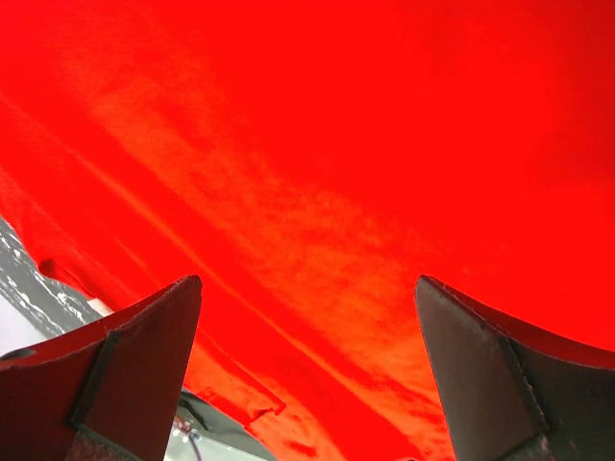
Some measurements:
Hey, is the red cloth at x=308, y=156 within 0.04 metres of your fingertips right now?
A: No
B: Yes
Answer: A
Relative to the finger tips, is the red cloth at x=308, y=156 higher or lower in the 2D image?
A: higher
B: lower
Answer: A
